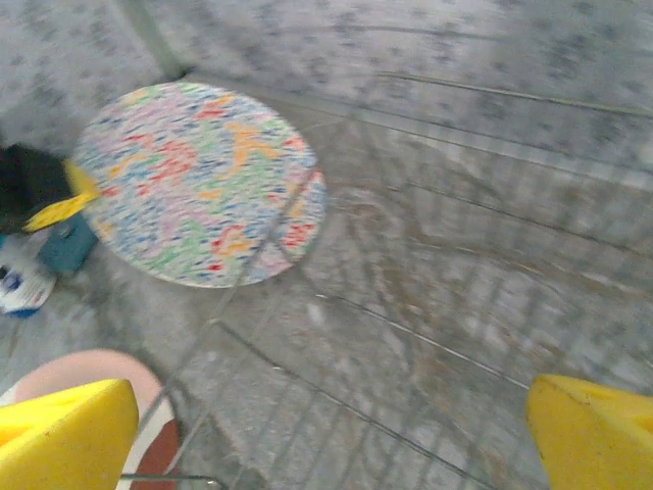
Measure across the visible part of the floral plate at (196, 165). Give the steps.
Actual size ≈ 24.1 cm
Edges: (92, 226), (302, 138)
Size in the image = √((302 − 92)² + (226 − 138)²) = 228 px
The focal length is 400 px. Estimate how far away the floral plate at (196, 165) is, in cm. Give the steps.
Depth = focal length × actual size ÷ size in the image = 400 × 24.1 ÷ 228 = 42.3 cm
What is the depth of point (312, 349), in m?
0.38
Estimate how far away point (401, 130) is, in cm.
49.6
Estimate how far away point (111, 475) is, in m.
0.09
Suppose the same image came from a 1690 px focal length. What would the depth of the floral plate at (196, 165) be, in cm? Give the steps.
Depth = focal length × actual size ÷ size in the image = 1690 × 24.1 ÷ 228 = 178.6 cm
